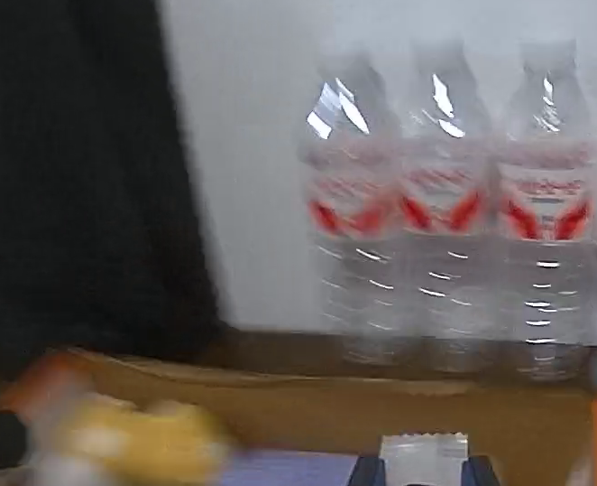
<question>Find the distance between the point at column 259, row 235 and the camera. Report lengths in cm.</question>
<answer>53.4 centimetres</answer>
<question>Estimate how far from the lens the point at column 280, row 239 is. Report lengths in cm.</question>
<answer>52.7 centimetres</answer>
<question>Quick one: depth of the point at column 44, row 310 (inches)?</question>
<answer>19.4 inches</answer>
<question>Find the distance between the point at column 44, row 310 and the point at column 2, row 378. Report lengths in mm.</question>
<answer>114 millimetres</answer>
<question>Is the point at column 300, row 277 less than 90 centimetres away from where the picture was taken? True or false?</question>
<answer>True</answer>
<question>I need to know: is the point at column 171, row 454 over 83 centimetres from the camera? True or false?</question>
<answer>False</answer>
